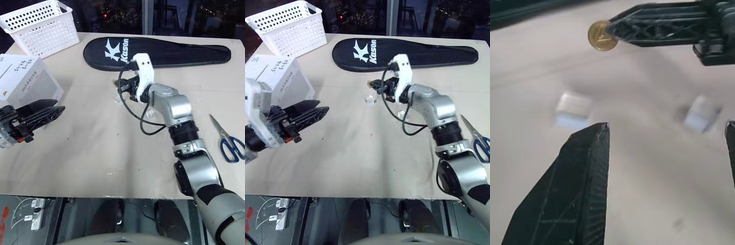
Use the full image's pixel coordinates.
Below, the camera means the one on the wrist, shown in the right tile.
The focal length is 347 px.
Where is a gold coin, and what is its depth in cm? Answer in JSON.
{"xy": [603, 36], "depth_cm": 26.4}
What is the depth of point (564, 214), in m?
0.063
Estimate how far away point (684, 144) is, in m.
0.327
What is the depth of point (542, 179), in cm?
7.1
